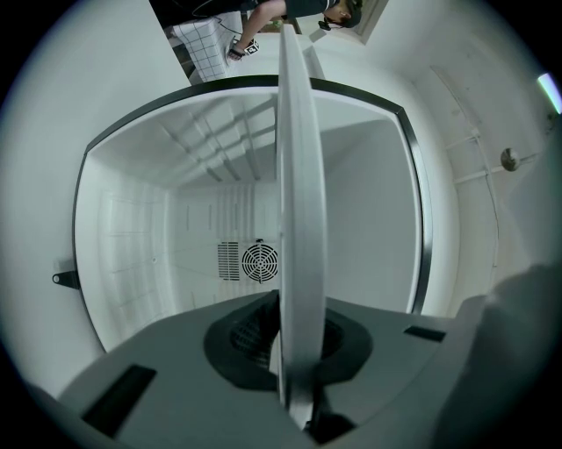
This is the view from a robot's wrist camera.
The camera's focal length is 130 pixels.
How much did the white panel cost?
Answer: Can't tell from the photo.
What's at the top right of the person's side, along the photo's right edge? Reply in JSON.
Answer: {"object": "bright light"}
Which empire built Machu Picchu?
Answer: The Inca Empire built Machu Picchu in the 15th century.
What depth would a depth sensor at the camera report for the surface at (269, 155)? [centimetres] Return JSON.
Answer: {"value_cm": 17.8}
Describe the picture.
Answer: A fisheye view from a gripper holding a thin white panel in front of an open, white, box-like interior with vents at the back, with a person partly visible at the top.
